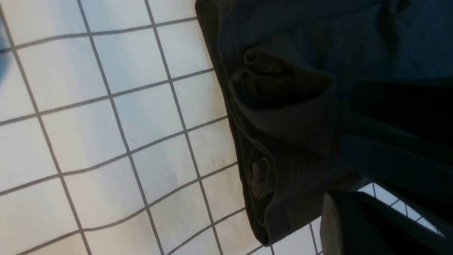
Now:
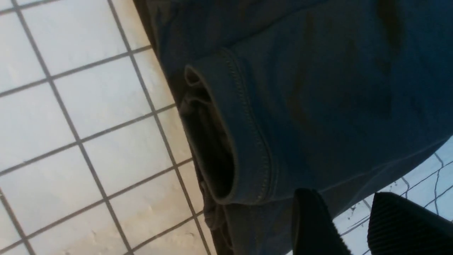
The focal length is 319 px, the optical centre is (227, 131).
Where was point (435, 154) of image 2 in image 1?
hidden
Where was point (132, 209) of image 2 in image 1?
out of view
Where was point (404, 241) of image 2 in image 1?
on the gripper
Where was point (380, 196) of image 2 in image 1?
on the gripper
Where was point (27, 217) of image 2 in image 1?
out of view
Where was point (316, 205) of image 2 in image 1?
on the gripper
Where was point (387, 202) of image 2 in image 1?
on the gripper
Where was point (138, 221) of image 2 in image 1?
out of view
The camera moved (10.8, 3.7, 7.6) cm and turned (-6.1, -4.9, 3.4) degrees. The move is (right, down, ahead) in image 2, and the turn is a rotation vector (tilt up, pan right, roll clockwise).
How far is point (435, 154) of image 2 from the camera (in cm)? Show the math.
Match in image 1: hidden, so can't triangulate
Depth by eye ≈ 33.2 cm
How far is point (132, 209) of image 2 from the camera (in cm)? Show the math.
Match in image 1: out of view, so can't triangulate
Depth by eye ≈ 20.9 cm
